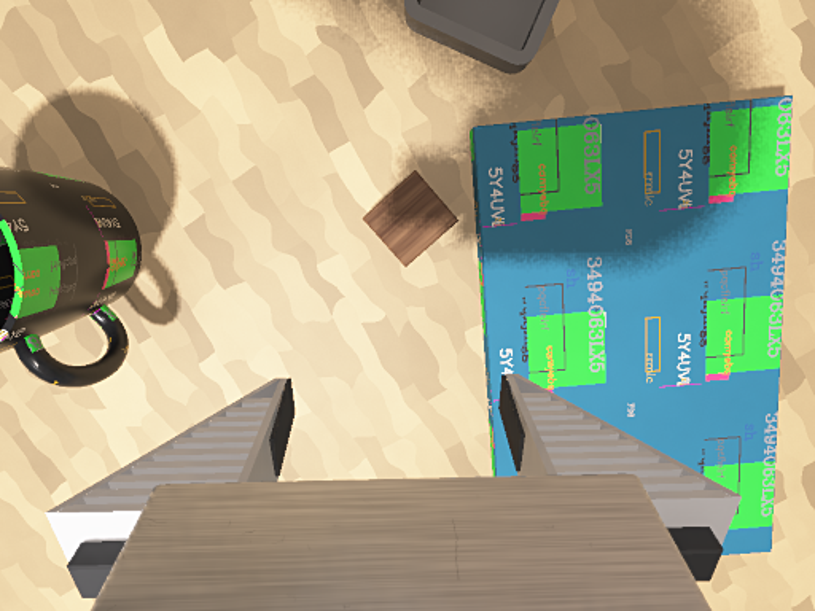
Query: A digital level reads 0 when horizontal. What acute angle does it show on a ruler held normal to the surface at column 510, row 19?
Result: about 90 degrees
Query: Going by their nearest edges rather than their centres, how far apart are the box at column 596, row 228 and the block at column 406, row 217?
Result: about 0.011 meters
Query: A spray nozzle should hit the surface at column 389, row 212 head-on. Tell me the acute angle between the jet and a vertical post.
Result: about 0 degrees
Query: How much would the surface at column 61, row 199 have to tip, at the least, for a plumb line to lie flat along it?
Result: about 3 degrees
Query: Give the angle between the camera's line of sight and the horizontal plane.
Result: about 79 degrees
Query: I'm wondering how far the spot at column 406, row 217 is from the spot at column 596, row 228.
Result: about 0.099 meters
